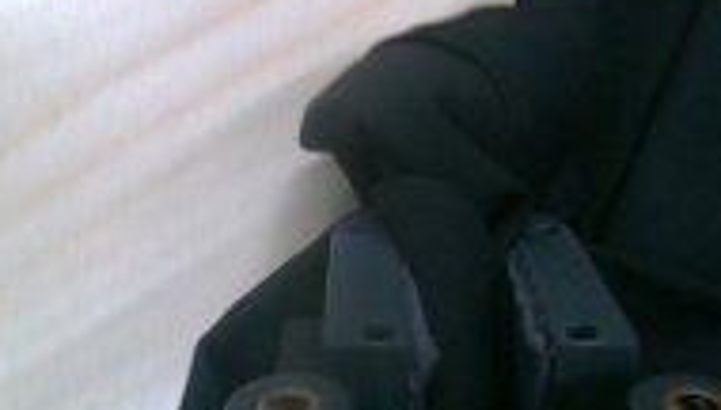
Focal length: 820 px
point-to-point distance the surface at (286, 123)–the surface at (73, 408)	2.2 inches
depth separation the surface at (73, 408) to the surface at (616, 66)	1.7 inches
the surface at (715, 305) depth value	5.0 inches
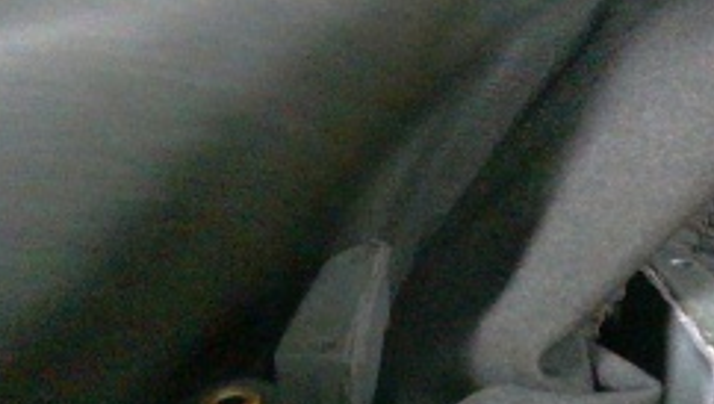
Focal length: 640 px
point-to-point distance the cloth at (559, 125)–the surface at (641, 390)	1.6 inches
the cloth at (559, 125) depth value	3.8 inches
